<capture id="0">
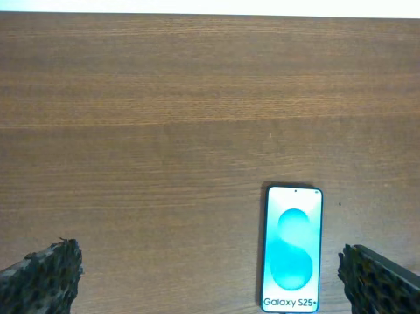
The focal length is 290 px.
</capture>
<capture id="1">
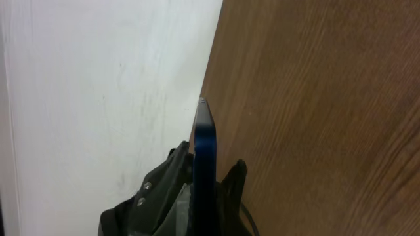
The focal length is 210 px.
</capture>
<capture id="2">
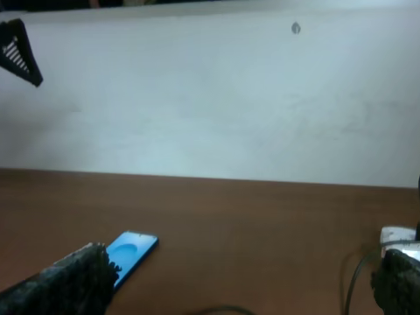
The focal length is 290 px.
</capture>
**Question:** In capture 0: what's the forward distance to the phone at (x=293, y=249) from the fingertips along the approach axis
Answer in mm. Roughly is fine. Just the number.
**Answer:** 205

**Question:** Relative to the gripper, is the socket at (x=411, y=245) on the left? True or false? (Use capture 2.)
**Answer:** False.

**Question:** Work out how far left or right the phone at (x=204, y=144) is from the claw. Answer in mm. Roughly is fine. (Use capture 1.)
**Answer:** left: 1

